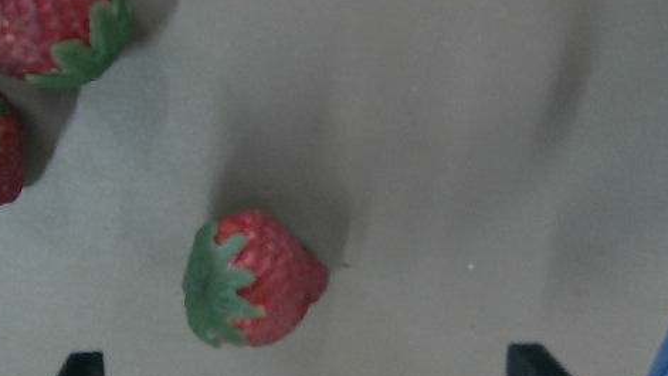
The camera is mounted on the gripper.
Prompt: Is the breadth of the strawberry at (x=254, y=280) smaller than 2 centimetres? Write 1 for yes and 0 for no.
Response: 0

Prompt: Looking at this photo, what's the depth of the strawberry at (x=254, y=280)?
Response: Relative to the camera, the strawberry at (x=254, y=280) sits at a depth of 14.7 centimetres.

